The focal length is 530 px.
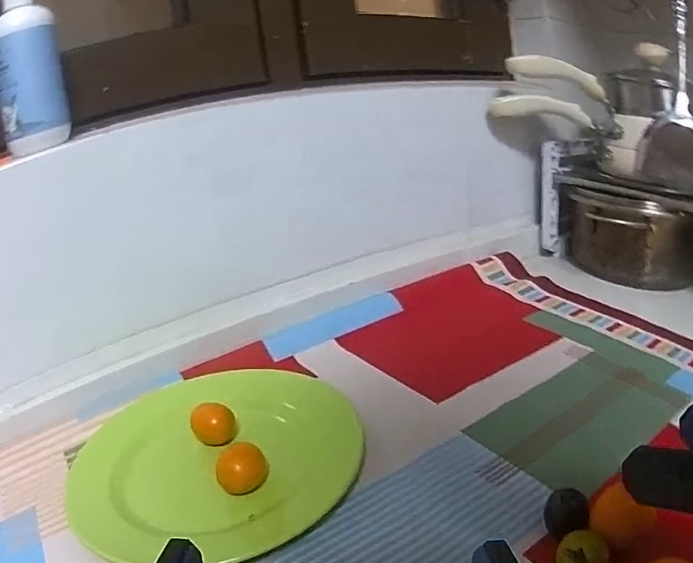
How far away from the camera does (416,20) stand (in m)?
0.621

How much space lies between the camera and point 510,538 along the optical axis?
26.4 cm

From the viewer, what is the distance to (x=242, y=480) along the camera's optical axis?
1.007ft

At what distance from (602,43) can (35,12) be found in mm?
705

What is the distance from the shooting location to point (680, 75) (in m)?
0.516

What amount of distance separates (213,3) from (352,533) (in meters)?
0.506

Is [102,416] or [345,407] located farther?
[102,416]

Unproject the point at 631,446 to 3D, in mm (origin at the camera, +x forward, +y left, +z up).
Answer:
(325, -206, -107)

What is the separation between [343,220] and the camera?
0.554 metres

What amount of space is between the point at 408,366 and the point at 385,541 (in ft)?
0.671

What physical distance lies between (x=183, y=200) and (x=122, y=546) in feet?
0.971

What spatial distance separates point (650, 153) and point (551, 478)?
0.442m

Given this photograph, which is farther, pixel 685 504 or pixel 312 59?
pixel 312 59

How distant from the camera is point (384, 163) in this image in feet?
1.854

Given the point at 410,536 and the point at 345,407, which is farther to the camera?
the point at 345,407

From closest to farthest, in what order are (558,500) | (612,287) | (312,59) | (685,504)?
1. (685,504)
2. (558,500)
3. (312,59)
4. (612,287)

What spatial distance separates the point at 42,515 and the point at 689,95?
78.1cm

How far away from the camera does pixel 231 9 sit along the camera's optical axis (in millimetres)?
496

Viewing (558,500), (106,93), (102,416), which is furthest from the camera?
(106,93)

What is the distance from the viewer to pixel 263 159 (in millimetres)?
487

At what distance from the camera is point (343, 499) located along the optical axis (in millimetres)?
310

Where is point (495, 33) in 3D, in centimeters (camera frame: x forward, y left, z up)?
(69.7, -21.3, 37.6)

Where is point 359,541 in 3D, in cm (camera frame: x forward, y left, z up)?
(27.4, -0.8, -14.7)
